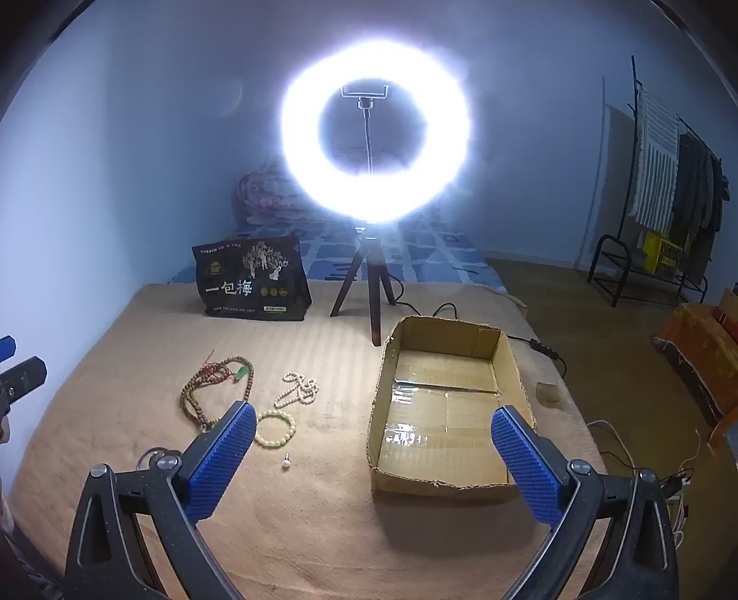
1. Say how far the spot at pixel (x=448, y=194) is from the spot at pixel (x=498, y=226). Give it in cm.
about 40.4 cm
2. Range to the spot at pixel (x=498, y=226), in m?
about 1.660 m
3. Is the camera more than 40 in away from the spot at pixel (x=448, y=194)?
yes
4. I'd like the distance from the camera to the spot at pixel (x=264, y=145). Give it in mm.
about 1240 mm
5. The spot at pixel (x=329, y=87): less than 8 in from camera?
no
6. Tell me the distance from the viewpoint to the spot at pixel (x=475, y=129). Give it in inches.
about 52.5 in
